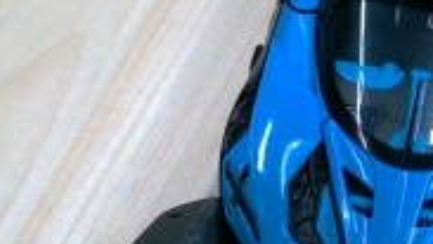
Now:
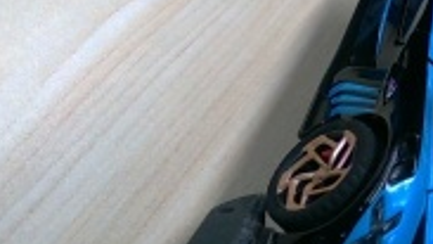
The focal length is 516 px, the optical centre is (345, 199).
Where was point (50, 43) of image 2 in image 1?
out of view
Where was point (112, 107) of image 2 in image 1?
[177, 39]
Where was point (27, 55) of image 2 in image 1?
[101, 13]
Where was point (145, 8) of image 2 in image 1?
out of view
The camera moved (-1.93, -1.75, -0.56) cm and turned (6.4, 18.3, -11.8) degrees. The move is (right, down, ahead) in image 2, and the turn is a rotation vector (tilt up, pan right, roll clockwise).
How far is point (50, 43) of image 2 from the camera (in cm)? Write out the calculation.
Same point in image 1: out of view, so can't triangulate
Estimated depth ≈ 12.6 cm
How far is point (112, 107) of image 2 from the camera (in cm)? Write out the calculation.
Same point in image 1: (177, 39)
Lens distortion: small
Corrected for the turn = (177, 39) rotated by (-6.4, -18.3, 11.8) degrees = (16, 27)
Disparity in x = 16 - 112 = -96 px
Pixels from centre = 16 - 345 = -329 px
Depth = (focal length * move right - pixels from centre * move ahead) / disparity = (516 * (-1.93) - (-329) * (-0.56)) / (-96) = (-995.88 - 184.24) / (-96) = -1180.12 / (-96) = 12.3 cm
